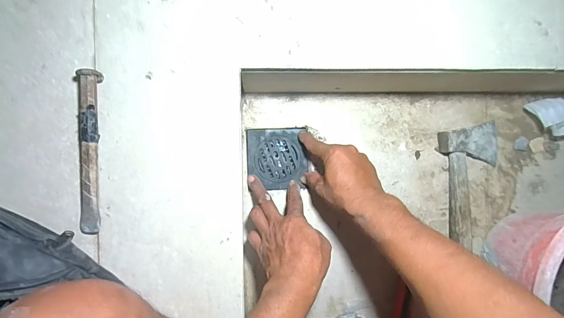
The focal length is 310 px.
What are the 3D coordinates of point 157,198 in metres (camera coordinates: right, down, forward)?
(-0.152, 0.048, 0.379)

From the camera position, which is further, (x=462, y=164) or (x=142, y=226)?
(x=462, y=164)

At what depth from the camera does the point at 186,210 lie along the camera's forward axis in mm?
381

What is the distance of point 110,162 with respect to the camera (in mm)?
373

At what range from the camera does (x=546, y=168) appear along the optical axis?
55.6 cm

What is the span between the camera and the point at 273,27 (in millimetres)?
388

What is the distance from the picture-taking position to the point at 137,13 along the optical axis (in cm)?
37.5

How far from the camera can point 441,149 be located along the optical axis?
1.732 feet

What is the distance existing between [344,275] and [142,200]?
0.344 metres

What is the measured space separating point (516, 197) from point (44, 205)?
724mm

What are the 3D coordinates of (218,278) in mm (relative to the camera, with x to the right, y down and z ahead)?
(-78, 147, 380)

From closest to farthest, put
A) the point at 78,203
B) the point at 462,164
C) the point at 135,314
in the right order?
the point at 135,314, the point at 78,203, the point at 462,164

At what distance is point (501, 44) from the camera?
16.29 inches

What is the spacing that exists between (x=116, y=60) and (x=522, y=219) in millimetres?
637

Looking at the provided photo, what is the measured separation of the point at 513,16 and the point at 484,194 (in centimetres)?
28.9

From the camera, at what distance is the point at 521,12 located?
42.0cm

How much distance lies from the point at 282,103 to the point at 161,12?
0.712ft

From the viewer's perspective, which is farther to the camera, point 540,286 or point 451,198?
point 451,198

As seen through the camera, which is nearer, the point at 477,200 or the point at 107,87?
the point at 107,87

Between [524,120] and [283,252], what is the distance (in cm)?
49.6

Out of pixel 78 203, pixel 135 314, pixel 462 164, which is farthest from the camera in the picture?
pixel 462 164

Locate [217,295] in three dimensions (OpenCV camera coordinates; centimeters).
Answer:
(-8.0, 16.7, 38.1)

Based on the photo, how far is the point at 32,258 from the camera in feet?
1.032
